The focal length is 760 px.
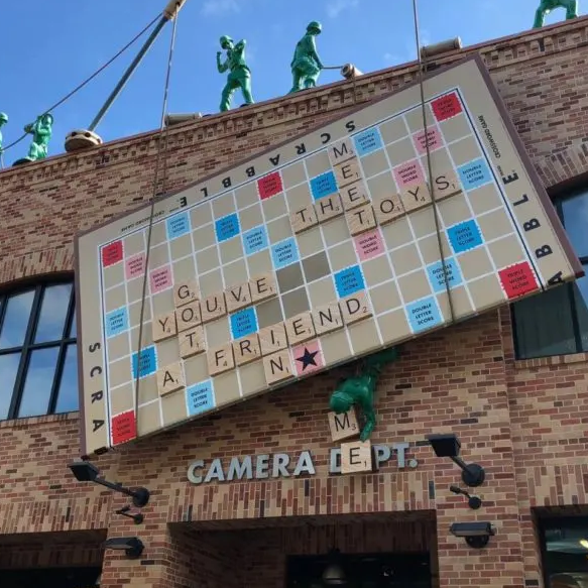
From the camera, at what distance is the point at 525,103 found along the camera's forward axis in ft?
30.4

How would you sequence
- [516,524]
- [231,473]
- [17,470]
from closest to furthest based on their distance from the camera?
[516,524]
[231,473]
[17,470]

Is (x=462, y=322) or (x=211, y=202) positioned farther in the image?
(x=211, y=202)

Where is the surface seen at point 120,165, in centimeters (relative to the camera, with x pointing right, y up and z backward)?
(-267, 197, -1157)

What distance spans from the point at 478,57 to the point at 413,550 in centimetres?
604

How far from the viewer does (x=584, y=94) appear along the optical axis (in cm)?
899

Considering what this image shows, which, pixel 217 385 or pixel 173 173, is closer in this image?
pixel 217 385

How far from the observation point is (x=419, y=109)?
8814 millimetres

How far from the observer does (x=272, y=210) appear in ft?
30.2

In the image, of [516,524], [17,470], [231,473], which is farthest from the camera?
[17,470]

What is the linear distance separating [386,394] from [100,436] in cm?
347

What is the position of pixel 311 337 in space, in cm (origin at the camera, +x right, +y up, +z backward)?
(19, -47, -825)

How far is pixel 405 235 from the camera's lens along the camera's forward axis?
827 centimetres

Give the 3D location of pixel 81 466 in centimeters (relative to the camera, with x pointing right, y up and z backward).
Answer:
(-219, -178, -779)

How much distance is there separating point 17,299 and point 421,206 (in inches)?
266

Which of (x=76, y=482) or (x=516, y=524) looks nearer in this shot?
(x=516, y=524)

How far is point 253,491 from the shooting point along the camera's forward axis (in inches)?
324

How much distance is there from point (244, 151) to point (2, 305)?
15.1 ft

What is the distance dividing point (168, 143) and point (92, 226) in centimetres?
177

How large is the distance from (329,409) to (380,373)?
2.27ft

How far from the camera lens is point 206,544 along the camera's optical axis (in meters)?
9.26

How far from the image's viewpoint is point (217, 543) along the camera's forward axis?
951 cm

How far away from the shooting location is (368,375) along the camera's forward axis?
8.12m
